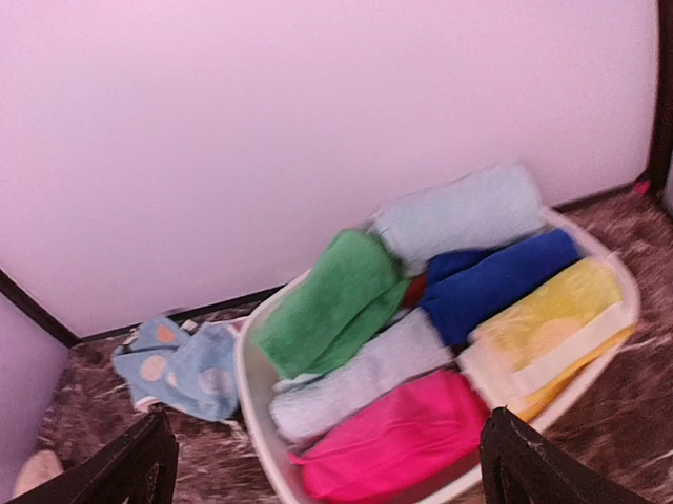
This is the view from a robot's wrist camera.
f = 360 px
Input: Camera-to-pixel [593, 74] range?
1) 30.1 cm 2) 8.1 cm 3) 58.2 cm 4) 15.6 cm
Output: 1
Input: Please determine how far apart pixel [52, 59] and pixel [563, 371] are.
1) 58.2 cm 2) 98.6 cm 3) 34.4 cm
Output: 1
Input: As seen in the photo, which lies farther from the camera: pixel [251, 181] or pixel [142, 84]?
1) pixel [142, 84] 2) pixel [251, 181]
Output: 2
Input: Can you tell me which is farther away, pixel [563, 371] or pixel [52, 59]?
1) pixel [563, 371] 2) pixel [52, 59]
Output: 2
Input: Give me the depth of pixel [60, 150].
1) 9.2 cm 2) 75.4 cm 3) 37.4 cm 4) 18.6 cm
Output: 3
